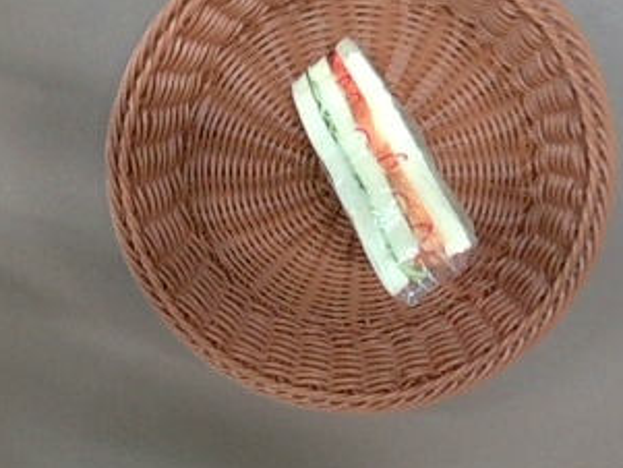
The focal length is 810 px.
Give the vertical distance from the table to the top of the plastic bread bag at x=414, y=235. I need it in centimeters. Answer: 12.9 centimetres
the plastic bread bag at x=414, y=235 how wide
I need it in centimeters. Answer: 5.3 centimetres
